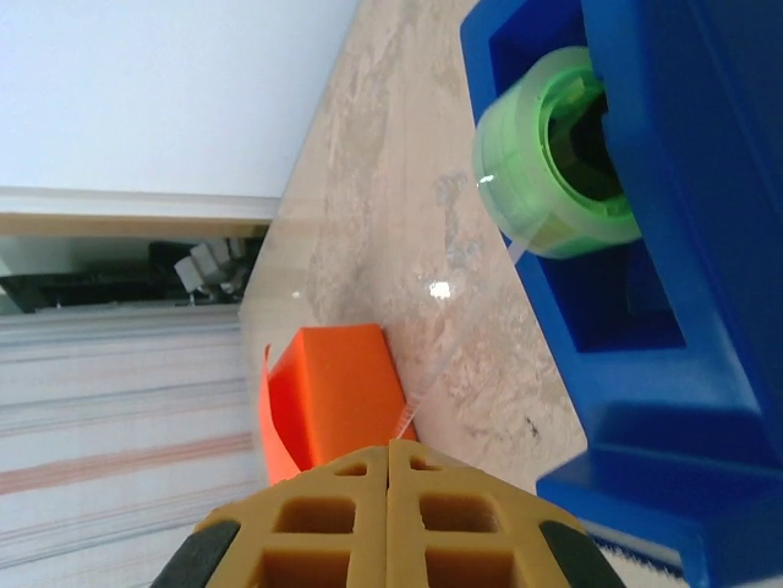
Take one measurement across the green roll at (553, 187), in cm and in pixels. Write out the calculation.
Physical size ≈ 4.3 cm
Edges: (525, 73), (571, 257)
Size in pixels = √((571 - 525)² + (257 - 73)²) = 190 px
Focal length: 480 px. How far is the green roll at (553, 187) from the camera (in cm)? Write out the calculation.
Depth = focal length × physical size / size in pixels = 480 × 4.3 / 190 = 10.9 cm
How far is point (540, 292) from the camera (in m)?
0.130
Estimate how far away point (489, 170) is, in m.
0.109
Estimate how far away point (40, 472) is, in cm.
76.0
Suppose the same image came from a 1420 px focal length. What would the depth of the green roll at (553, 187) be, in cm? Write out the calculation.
Depth = focal length × physical size / size in pixels = 1420 × 4.3 / 190 = 32.1 cm
